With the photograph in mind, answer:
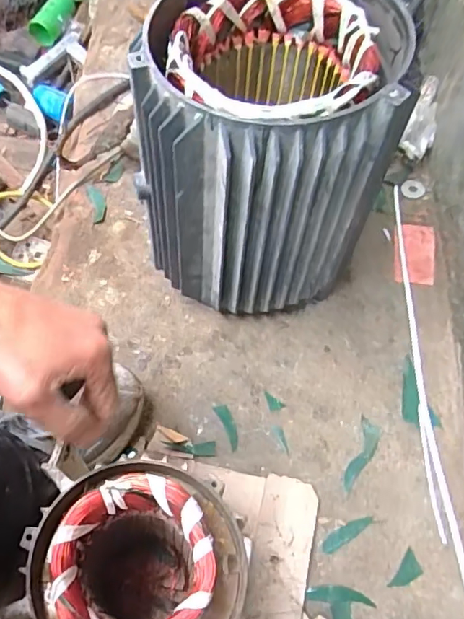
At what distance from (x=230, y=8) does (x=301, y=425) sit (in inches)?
16.41

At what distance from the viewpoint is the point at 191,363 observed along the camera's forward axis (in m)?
0.608

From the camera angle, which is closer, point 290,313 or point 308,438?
point 308,438

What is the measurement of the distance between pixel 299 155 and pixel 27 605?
0.392m

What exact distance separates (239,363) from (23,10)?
3.344 feet

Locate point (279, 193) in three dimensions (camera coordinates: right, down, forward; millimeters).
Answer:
(39, -96, 473)

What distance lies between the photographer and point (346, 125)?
43.3 centimetres

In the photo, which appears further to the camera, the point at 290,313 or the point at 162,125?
the point at 290,313

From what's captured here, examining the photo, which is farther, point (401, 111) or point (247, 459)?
point (247, 459)

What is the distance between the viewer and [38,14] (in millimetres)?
1195

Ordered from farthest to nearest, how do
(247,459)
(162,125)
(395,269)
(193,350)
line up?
(395,269)
(193,350)
(247,459)
(162,125)

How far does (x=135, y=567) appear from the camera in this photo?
0.431 m

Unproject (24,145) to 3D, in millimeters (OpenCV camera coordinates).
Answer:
(-405, -313, 1017)

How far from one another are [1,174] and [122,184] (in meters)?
0.345

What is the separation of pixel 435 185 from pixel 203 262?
0.372 m

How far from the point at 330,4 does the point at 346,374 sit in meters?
0.361

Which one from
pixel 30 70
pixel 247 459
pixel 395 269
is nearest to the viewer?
pixel 247 459

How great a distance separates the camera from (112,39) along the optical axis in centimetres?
94.1

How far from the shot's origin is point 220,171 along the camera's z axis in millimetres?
454

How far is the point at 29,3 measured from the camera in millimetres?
1186

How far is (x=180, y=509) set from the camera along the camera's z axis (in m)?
0.343

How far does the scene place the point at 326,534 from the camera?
0.507m

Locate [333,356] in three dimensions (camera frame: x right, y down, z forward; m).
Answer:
(0.117, 0.059, 0.626)
